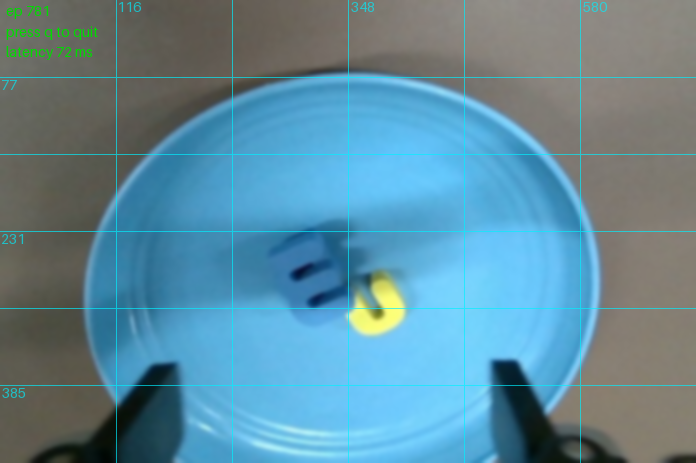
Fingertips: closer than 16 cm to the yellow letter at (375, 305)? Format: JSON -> {"answer": true}
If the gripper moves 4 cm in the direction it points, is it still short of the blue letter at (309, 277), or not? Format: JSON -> {"answer": true}
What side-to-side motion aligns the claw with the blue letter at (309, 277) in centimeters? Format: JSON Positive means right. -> {"right_cm": -1.4}
